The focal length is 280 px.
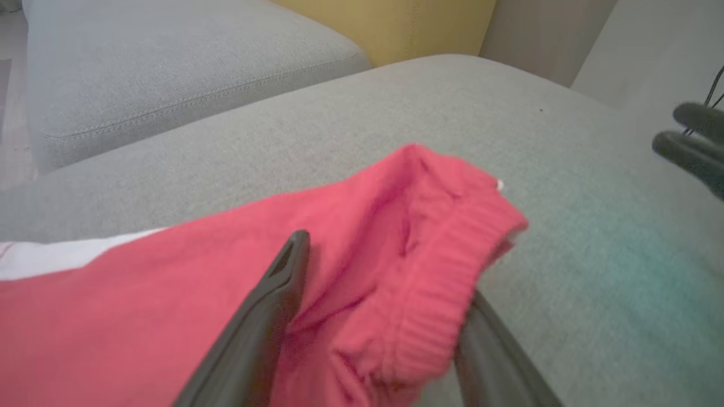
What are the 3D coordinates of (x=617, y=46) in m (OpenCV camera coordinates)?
(0.678, -0.451, 0.694)

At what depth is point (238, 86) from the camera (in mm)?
409

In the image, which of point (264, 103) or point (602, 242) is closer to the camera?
point (602, 242)

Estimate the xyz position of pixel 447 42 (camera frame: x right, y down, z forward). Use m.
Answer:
(0.183, -0.378, 0.592)

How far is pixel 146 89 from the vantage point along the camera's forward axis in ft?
1.18

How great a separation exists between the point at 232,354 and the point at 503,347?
0.06 metres

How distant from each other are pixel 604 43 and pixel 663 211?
2.601 feet

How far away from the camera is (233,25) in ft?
1.61

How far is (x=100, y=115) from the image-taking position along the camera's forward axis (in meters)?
0.33

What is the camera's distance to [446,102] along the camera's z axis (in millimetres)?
304

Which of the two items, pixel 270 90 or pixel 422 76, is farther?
pixel 270 90

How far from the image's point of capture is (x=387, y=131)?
25.0 cm

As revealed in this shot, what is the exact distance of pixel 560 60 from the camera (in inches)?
24.08

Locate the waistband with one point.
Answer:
[430,294]

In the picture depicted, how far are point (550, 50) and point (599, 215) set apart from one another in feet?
1.99

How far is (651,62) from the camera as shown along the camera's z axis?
0.66m

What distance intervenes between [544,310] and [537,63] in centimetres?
71.5

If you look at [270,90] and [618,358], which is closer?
[618,358]
